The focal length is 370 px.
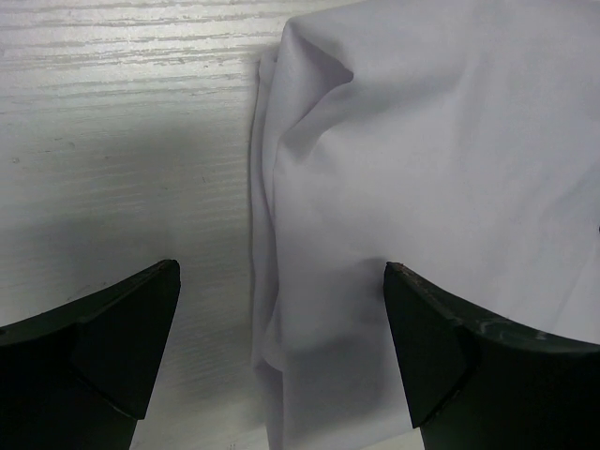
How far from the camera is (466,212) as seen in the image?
0.180 metres

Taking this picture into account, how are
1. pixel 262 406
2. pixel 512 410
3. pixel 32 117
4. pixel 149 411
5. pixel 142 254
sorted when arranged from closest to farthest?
pixel 512 410, pixel 32 117, pixel 142 254, pixel 149 411, pixel 262 406

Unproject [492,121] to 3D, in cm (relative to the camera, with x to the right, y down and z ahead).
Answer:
(9.6, -5.2, 17.6)

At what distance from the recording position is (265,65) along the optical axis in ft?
0.464

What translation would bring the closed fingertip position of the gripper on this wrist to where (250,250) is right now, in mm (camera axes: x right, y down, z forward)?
(-13, -7, 14)

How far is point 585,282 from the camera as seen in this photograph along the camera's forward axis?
0.227 meters

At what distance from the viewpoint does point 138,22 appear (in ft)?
0.410

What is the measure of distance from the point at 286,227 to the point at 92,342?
0.081 m

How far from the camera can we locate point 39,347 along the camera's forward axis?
0.070m

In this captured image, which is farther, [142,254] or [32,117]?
[142,254]

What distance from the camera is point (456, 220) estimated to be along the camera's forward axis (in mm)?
178

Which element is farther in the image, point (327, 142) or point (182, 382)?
point (182, 382)

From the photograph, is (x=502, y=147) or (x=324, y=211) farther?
(x=502, y=147)

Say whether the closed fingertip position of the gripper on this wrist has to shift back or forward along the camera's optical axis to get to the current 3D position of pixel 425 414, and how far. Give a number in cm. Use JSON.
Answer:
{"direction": "back", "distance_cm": 4.7}

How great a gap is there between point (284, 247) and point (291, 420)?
0.076 meters

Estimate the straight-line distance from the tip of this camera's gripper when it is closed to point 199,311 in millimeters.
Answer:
45

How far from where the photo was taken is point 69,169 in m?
0.131

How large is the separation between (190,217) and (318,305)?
65mm

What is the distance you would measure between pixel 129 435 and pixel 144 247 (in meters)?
0.068

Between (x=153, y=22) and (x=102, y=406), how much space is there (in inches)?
4.78

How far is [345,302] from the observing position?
6.41 inches

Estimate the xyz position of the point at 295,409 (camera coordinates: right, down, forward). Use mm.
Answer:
(1, 78, 158)

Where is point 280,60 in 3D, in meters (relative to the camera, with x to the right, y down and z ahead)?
(-0.004, -0.063, 0.136)

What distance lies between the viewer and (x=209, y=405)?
18.1 centimetres

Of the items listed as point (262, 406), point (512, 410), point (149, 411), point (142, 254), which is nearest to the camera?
point (512, 410)

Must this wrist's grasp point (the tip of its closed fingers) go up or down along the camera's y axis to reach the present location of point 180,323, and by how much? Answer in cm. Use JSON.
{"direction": "down", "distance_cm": 2.6}

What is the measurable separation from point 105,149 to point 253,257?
0.072 meters
